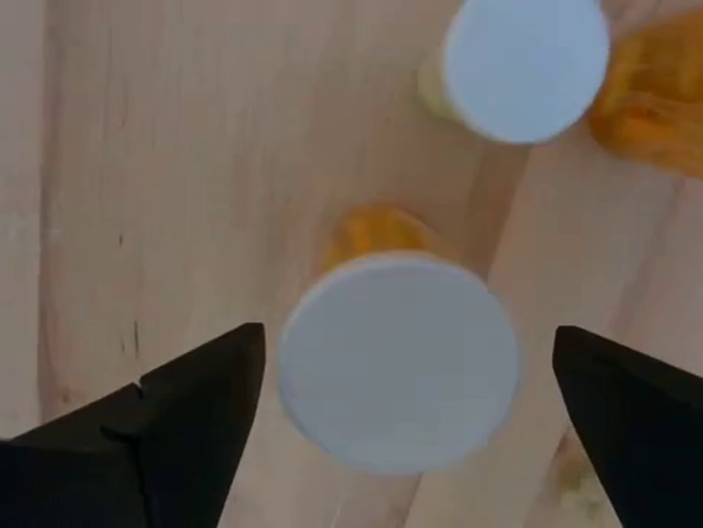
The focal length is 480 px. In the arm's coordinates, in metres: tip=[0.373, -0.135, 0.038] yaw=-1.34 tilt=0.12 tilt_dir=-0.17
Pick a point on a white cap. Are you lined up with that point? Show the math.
White cap: pixel (402, 357)
Spot straight below the gripper: (417, 351)
Error right in the image ≈ -0.006 m
Error up in the image ≈ 0.006 m
Image right, in the arm's axes = (cos(yaw), sin(yaw)) = (cos(-1.34), sin(-1.34)) = (0.229, -0.973)
Image up, in the arm's axes = (-sin(yaw), cos(yaw)) = (0.973, 0.229)
Move = error right × image right + error up × image up = -0.006 × (0.229, -0.973) + 0.006 × (0.973, 0.229) = (0.004, 0.007) m
Goal = tip + move = (0.373, -0.135) + (0.004, 0.007) = (0.377, -0.128) m
Length of the move = √(0.004² + 0.007²) = 0.008 m
Lined up (within 0.02 m)? 0.008 < 0.02, so yes
